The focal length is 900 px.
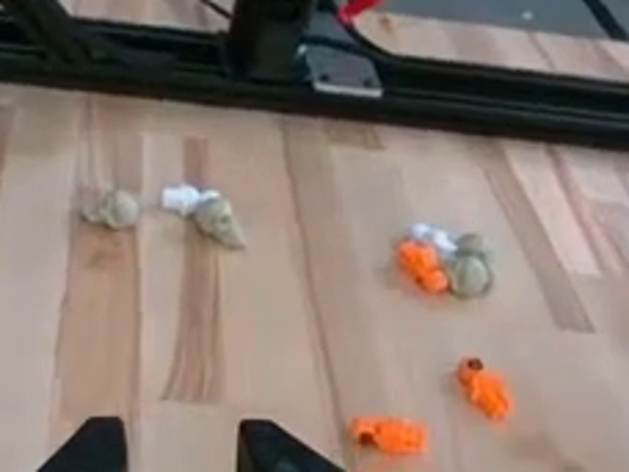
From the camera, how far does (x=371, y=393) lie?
471 millimetres

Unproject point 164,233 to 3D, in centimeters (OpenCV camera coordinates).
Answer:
(-9.0, -0.2, 52.8)

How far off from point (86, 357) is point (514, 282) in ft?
0.884

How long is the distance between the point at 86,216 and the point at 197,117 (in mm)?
146

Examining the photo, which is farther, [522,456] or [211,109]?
[211,109]

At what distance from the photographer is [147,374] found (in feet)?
1.439

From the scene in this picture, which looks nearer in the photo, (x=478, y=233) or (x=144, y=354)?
(x=144, y=354)

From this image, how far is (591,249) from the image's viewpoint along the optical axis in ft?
2.046

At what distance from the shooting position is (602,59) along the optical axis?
862 millimetres

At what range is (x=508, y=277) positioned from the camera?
0.578 metres

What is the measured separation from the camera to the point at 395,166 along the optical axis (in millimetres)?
647

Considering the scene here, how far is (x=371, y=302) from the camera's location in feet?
1.727

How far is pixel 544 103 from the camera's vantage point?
2.459 feet

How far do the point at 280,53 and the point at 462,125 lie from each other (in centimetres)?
14.6

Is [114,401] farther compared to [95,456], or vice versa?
[114,401]

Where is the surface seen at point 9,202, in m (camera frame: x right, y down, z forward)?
(-0.180, -0.021, 0.513)

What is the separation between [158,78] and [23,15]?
0.103 metres

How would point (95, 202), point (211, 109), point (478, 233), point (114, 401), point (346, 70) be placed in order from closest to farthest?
point (114, 401) → point (95, 202) → point (478, 233) → point (211, 109) → point (346, 70)

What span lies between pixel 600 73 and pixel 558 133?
0.481 ft

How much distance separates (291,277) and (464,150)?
215 mm

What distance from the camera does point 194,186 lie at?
0.573 meters

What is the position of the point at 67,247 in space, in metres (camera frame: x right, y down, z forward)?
(-0.140, 0.006, 0.497)

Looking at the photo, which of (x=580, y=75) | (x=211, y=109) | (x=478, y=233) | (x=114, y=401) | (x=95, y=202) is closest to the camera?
(x=114, y=401)
